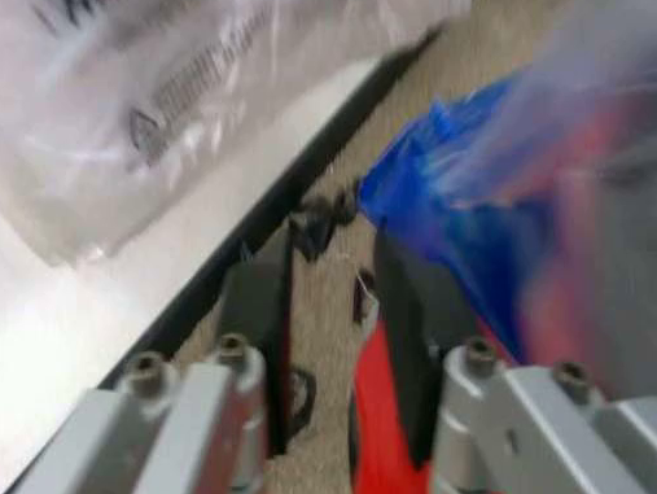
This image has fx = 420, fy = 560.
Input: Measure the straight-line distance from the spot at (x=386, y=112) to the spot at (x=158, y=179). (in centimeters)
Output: 40.6 cm
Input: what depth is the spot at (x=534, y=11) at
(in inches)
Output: 27.1 in
